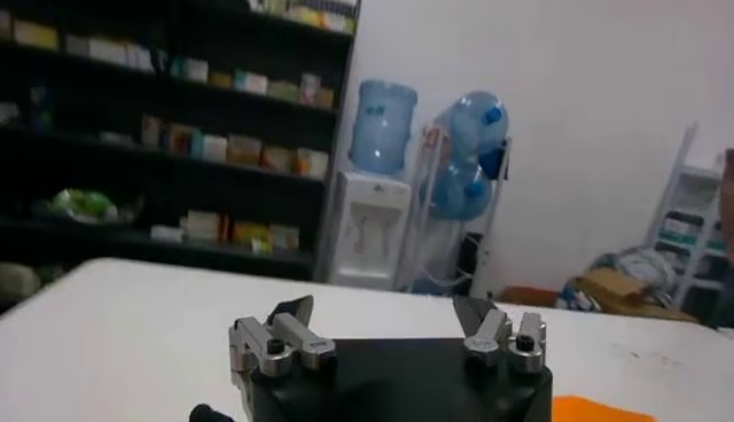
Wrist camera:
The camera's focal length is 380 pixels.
How far from the camera would you say the spot at (483, 172) is? Measure in metres. Roughly is fine.
Answer: 1.8 m
Give me the range from the camera to the spot at (587, 24). Measure in metres. Roughly is fine.
Answer: 2.0 m
How far off is the spot at (176, 138) from the spot at (207, 86)? Measure in metres. Roughly is fine.
Answer: 0.3 m
Tell me the distance from the viewpoint to the spot at (651, 388). Measure in metres. Roughly is fine.
Answer: 0.5 m
please estimate depth for the spot at (176, 138)
Measure in metres. Roughly is fine.
Answer: 1.7 m
Is the spot at (610, 108) further away from the camera than the spot at (207, 86)? Return a boolean.
Answer: True
Estimate how far from the lens the spot at (512, 186) is. Measure in metres. Roughly is fine.
Answer: 2.2 m
